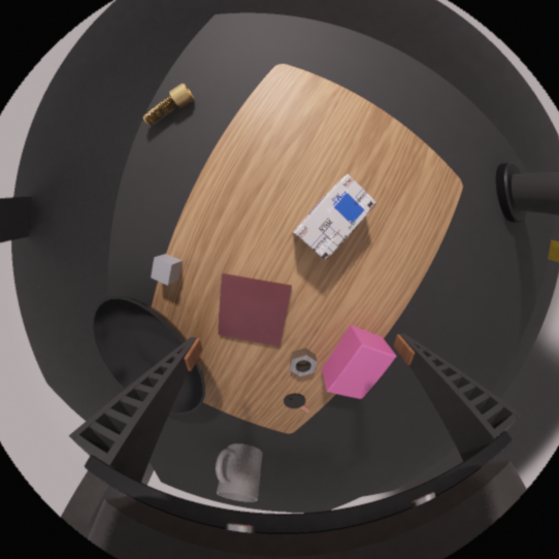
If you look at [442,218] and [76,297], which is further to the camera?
[76,297]

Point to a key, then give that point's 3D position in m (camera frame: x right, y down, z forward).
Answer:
(296, 401), at (0.021, 0.153, 0.220)

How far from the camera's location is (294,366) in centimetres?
19.3

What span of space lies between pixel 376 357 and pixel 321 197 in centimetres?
15.1

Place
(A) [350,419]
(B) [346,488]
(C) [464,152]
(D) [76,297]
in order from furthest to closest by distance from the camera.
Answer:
(D) [76,297]
(B) [346,488]
(A) [350,419]
(C) [464,152]

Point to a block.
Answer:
[357,363]

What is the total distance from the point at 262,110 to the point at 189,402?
32.5 cm

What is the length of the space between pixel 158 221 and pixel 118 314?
123 mm

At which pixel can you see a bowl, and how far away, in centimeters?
[141, 346], 20.9 centimeters

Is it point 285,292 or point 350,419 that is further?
point 350,419

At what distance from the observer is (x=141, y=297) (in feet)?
0.64

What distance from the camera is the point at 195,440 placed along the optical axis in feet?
0.89

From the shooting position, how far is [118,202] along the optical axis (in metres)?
0.17

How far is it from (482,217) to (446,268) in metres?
0.10

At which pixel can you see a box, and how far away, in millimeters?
[335,217], 139 millimeters

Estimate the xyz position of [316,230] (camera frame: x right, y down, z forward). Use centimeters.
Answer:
(2.7, -3.6, 14.3)

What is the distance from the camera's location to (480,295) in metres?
0.18

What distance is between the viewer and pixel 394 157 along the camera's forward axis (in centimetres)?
14.7

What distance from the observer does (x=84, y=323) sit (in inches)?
49.95

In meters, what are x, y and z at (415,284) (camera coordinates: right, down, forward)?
(0.143, 0.005, 0.179)

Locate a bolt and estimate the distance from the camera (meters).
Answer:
[170,103], 0.123 meters

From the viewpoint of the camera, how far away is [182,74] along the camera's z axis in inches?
4.89

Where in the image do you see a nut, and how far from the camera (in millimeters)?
[305, 366], 202 millimeters
